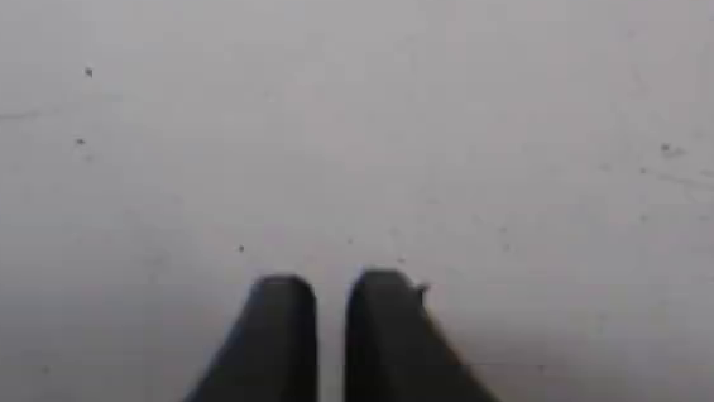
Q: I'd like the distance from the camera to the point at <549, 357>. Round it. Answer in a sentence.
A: Looking through the camera, the point at <549, 357> is about 7 in away.
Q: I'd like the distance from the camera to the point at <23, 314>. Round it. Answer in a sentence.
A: Looking through the camera, the point at <23, 314> is about 7 in away.
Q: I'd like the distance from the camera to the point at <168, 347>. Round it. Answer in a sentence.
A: Looking through the camera, the point at <168, 347> is about 7 in away.
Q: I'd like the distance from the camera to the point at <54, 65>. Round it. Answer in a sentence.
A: Looking through the camera, the point at <54, 65> is about 7 in away.
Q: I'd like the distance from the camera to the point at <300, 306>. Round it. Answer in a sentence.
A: Looking through the camera, the point at <300, 306> is about 4 in away.
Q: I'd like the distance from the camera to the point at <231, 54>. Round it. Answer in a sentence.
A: Looking through the camera, the point at <231, 54> is about 7 in away.
